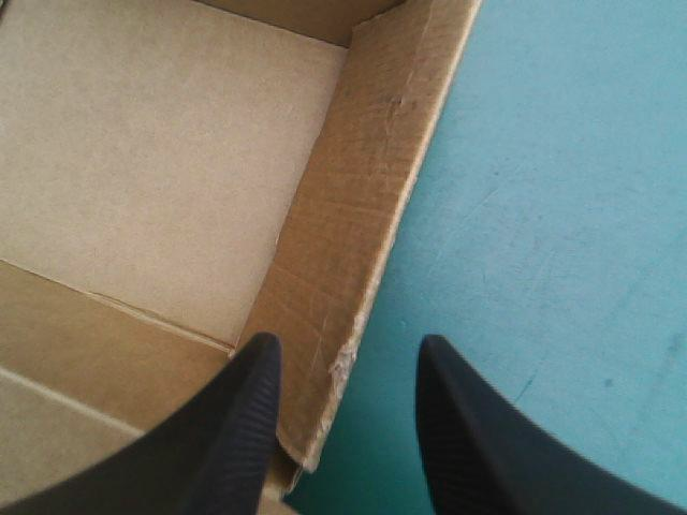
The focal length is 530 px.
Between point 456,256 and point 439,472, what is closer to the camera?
point 439,472

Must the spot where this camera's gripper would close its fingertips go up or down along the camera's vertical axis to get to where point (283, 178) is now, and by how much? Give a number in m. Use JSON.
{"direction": "up", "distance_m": 0.062}

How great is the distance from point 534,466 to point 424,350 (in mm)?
43

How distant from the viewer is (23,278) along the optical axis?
0.279 m

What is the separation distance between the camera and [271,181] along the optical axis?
0.951 ft

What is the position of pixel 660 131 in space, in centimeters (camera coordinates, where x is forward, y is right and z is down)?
(27.9, 16.5, -5.3)

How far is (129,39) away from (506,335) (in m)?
0.263

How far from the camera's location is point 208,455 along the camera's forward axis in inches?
2.83

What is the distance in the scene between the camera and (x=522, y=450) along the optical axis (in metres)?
0.076

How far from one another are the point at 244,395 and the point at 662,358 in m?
0.248

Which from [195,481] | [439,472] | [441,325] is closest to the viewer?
[195,481]

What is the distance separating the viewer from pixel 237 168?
0.292 metres

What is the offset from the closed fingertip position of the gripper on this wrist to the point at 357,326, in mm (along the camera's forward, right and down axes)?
(33, 3, -5)

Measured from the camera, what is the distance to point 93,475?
67 mm

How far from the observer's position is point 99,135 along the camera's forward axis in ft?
0.981

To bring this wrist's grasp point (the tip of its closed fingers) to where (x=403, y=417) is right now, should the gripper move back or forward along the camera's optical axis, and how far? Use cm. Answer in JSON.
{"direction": "forward", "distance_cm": 14.7}

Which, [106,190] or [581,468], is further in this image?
[106,190]

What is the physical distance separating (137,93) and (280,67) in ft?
0.269

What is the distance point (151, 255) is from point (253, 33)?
0.135 m

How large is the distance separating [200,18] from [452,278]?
20.1 centimetres

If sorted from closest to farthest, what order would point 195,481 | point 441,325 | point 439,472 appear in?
point 195,481
point 439,472
point 441,325

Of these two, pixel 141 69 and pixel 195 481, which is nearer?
pixel 195 481

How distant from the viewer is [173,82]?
300 mm

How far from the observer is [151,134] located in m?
0.297

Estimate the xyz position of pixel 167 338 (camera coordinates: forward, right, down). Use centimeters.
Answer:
(26.7, -8.7, 5.3)

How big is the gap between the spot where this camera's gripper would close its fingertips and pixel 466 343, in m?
0.164

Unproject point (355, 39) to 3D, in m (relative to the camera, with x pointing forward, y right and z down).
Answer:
(0.280, 0.007, -0.102)
